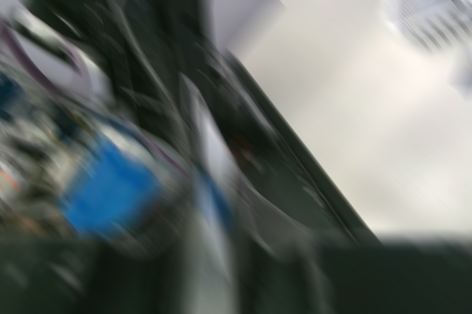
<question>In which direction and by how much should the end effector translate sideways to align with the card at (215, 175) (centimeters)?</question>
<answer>right: 0.2 cm</answer>
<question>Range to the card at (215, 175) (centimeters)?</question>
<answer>13.7 cm</answer>
